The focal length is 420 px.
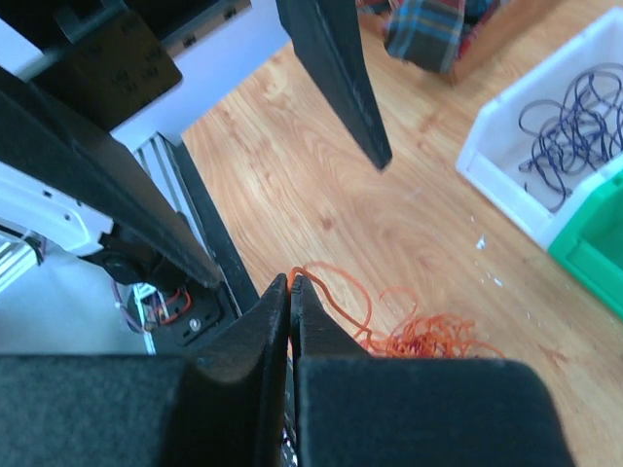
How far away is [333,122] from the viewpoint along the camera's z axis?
1.850ft

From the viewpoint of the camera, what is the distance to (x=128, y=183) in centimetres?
13.5

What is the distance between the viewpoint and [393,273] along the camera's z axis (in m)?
0.433

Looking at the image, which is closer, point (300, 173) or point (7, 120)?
point (7, 120)

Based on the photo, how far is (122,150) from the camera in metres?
0.153

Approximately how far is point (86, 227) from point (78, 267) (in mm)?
319

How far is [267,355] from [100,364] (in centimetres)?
4.8

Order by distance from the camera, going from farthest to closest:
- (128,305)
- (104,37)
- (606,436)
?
(128,305) > (606,436) > (104,37)

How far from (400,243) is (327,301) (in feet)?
0.326

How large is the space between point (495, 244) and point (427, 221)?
7.2 centimetres

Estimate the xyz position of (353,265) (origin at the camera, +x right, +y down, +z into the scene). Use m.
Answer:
(0.046, 0.035, 0.458)

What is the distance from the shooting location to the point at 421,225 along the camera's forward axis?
1.450ft

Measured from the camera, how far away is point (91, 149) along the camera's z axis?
0.405 feet

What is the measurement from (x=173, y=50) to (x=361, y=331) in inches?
12.86

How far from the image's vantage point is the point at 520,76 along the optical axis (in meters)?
0.464

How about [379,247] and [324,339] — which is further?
[379,247]

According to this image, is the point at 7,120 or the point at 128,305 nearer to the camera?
the point at 7,120

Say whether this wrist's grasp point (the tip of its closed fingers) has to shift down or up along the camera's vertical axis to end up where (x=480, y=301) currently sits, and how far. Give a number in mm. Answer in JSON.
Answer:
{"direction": "down", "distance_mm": 43}

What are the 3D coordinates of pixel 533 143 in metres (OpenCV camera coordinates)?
(0.216, -0.087, 0.403)

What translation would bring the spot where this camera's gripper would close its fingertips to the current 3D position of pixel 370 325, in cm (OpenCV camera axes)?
(6.5, 7.3, 27.1)

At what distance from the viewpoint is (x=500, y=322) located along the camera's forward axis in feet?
1.206

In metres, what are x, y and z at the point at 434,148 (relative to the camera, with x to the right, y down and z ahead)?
(0.140, -0.097, 0.474)

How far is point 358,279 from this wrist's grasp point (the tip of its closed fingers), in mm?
305

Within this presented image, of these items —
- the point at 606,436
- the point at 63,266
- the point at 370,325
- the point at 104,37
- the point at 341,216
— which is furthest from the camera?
the point at 63,266

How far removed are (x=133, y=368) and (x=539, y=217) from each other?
1.239ft

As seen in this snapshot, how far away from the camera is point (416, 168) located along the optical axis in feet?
1.555

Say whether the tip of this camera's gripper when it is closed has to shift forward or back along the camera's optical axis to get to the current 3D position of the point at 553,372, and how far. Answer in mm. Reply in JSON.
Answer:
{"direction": "forward", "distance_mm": 185}
